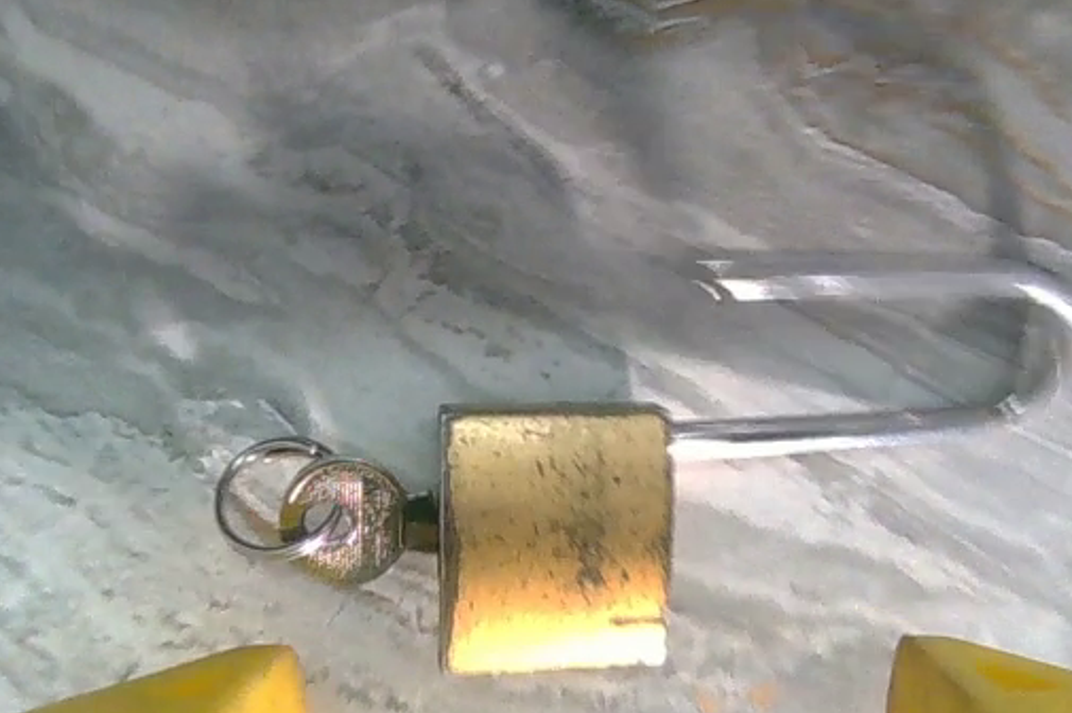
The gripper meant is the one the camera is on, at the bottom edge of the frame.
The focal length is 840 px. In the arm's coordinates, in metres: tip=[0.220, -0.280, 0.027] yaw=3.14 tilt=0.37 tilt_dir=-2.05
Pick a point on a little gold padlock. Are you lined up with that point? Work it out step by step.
Little gold padlock: at (552, 506)
Going straight down, the gripper lands at: (590, 686)
Gap right in the picture ~ -0.004 m
Gap up in the picture ~ 0.021 m
Picture right, in the arm's axes = (cos(yaw), sin(yaw)) = (cos(3.14), sin(3.14)) = (-1.000, 0.002)
Picture up, in the arm's axes = (-sin(yaw), cos(yaw)) = (-0.002, -1.000)
Move = gap right * picture right + gap up * picture up = -0.004 * (-1.000, 0.002) + 0.021 * (-0.002, -1.000) = (0.004, -0.021) m
Target = tip + move = (0.220, -0.280) + (0.004, -0.021) = (0.224, -0.301) m
Distance to move = sqrt(0.004**2 + (-0.021)**2) = 0.021 m
Lined up (within 0.02 m)? 0.021 >= 0.02, so no
